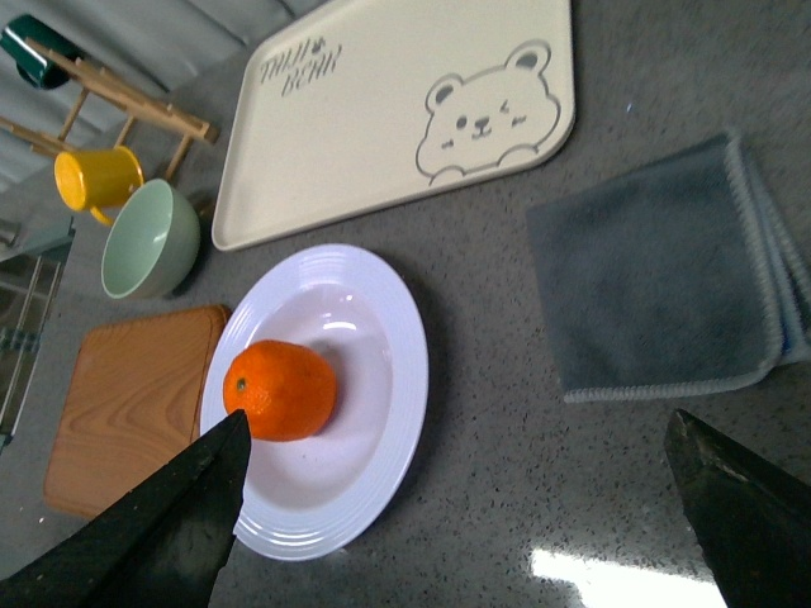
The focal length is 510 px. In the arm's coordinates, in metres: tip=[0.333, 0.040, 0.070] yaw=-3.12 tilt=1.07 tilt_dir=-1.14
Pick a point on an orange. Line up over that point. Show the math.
Orange: at (283, 383)
Where the gripper would land: (654, 489)
Offset right in the picture ≈ -0.201 m
Offset up in the picture ≈ 0.067 m
Picture right, in the arm's axes = (cos(yaw), sin(yaw)) = (cos(-3.12), sin(-3.12)) = (-1.000, -0.022)
Picture up, in the arm's axes = (-sin(yaw), cos(yaw)) = (0.022, -1.000)
Move = offset right * picture right + offset up * picture up = -0.201 * (-1.000, -0.022) + 0.067 * (0.022, -1.000) = (0.202, -0.063) m
Target = tip + move = (0.333, 0.040) + (0.202, -0.063) = (0.535, -0.023) m
Length of the move = sqrt(0.202^2 + (-0.063)^2) = 0.212 m
Lined up before moving (within 0.02 m)? 0.212 >= 0.02, so no
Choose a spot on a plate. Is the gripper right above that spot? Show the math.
Plate: at (333, 298)
Where the gripper would land: (654, 489)
Offset right in the picture ≈ -0.197 m
Offset up in the picture ≈ 0.142 m
Picture right, in the arm's axes = (cos(yaw), sin(yaw)) = (cos(-3.12), sin(-3.12)) = (-1.000, -0.022)
Picture up, in the arm's axes = (-sin(yaw), cos(yaw)) = (0.022, -1.000)
Move = offset right * picture right + offset up * picture up = -0.197 * (-1.000, -0.022) + 0.142 * (0.022, -1.000) = (0.200, -0.138) m
Target = tip + move = (0.333, 0.040) + (0.200, -0.138) = (0.533, -0.098) m
Length of the move = sqrt(0.200^2 + (-0.138)^2) = 0.243 m
Lined up (within 0.02 m)? 0.243 >= 0.02, so no
